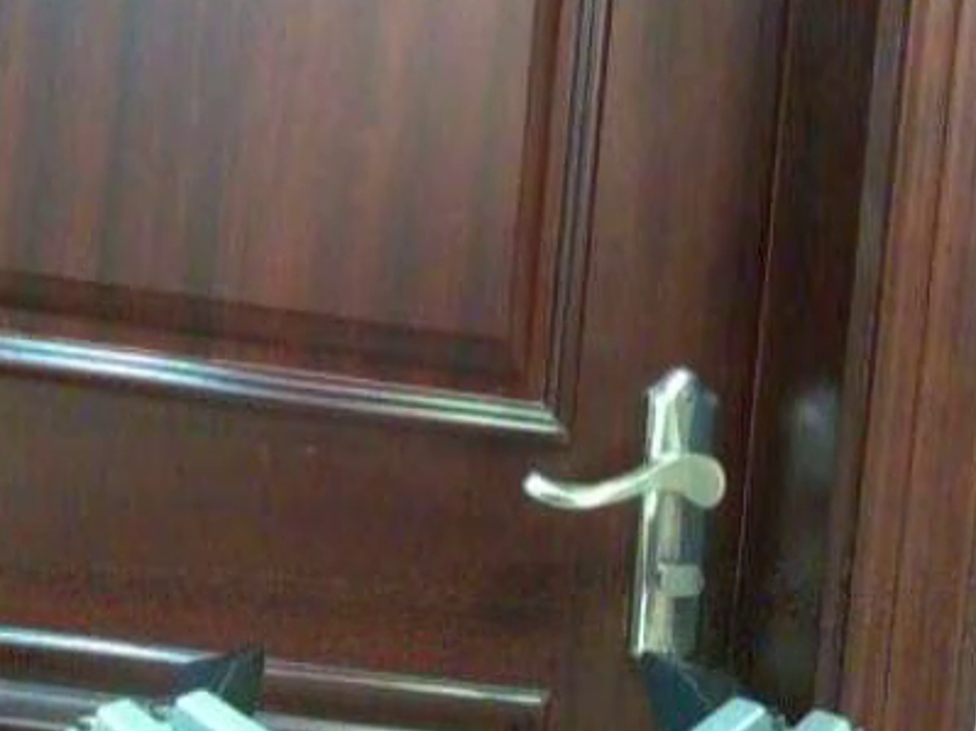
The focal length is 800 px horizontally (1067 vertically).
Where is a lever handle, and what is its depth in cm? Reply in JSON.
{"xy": [693, 477], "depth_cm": 47.2}
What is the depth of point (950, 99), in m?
0.394
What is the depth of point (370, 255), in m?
0.496
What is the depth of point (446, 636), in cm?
50.5
